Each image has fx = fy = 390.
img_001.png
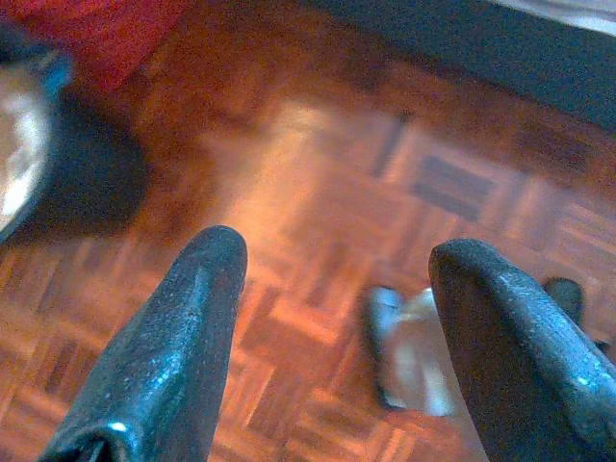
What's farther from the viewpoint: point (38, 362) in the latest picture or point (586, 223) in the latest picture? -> Point (38, 362) in the latest picture.
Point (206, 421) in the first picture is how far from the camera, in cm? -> ~6.8 cm.
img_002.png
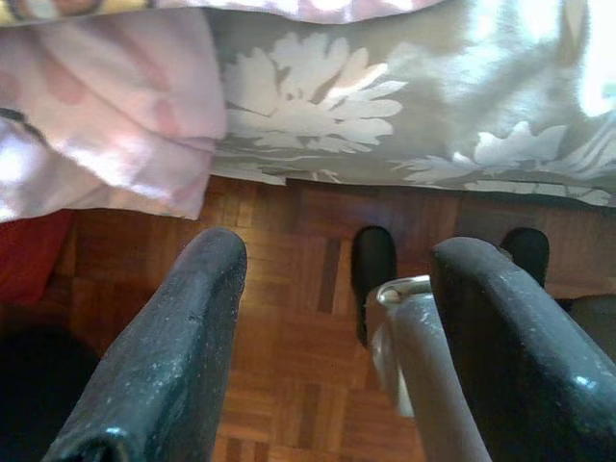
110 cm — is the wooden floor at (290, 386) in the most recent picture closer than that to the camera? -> Yes.
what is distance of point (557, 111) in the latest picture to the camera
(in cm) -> ~20.3 cm.
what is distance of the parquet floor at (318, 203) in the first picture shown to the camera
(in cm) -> ~69.6 cm.
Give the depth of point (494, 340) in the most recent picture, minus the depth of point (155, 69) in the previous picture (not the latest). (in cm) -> -70.9 cm.
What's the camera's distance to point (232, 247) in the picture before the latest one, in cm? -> ~9.0 cm.
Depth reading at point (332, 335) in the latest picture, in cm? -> ~66.5 cm.
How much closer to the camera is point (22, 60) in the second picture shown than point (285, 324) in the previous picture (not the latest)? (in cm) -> 54.7 cm.
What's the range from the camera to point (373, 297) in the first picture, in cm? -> ~66.4 cm.
